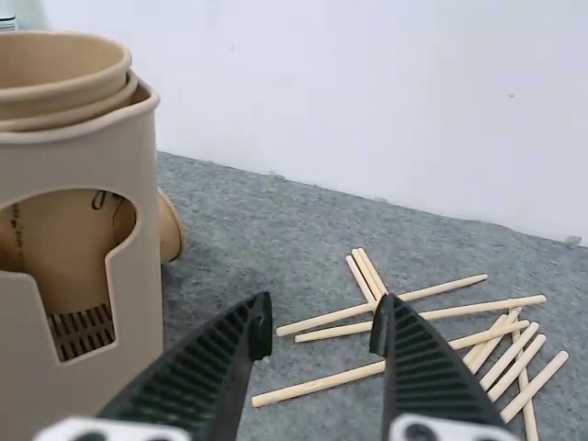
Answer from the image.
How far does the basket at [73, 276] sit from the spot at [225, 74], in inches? about 12.9 in
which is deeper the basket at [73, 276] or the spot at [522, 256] the spot at [522, 256]
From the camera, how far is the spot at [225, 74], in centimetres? about 44.3 cm
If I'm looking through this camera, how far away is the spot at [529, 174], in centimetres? about 41.9 cm
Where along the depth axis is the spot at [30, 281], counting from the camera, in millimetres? about 147 mm
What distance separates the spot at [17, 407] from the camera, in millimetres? about 166 mm
